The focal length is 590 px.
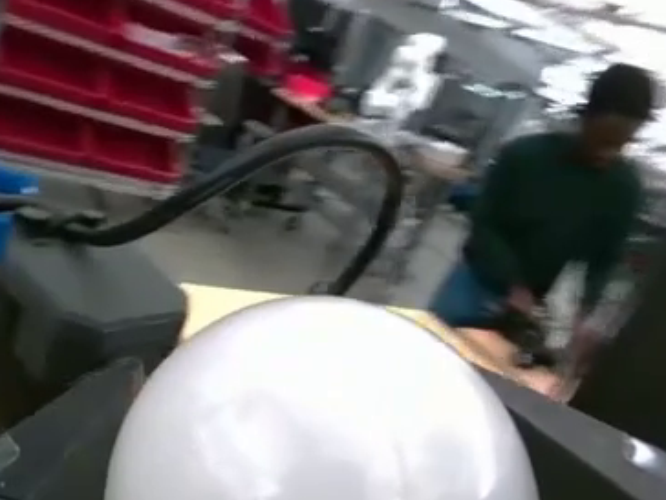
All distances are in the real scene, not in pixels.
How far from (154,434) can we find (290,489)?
0.020 meters

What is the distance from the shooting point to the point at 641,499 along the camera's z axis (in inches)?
2.56

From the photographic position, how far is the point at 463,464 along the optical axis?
0.080m

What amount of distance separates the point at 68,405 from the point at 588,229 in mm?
1808

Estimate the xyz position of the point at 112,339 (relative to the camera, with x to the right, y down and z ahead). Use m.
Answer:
(-0.068, 0.028, 0.173)

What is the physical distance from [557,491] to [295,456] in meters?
0.033

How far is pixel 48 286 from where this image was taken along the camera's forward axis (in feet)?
0.551

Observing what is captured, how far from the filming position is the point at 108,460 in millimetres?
75

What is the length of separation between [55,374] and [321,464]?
11.8 centimetres

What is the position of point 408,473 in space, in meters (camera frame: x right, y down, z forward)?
(0.010, 0.029, 0.077)

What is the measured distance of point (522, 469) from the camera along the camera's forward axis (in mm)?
82

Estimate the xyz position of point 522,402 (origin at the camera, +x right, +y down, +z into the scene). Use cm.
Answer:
(2.7, 2.2, 9.0)

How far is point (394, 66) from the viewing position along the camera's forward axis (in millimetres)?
3344

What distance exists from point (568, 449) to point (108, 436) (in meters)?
0.059

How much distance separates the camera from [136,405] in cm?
8.4

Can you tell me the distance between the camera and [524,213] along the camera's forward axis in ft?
5.772

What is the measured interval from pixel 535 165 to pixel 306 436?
69.82 inches

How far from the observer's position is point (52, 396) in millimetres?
162
